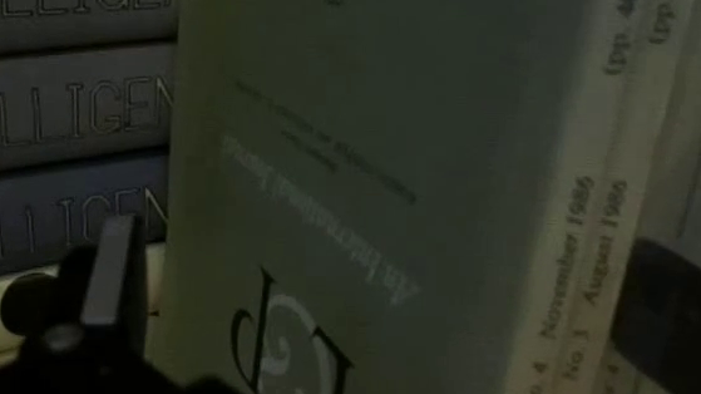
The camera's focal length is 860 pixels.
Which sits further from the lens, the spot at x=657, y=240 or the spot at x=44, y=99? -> spot at x=44, y=99
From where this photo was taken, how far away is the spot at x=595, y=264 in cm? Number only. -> 14.6
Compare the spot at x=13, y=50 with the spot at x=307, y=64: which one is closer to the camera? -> spot at x=307, y=64
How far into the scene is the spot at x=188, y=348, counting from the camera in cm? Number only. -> 28.2
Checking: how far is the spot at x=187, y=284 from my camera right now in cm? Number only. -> 27.9
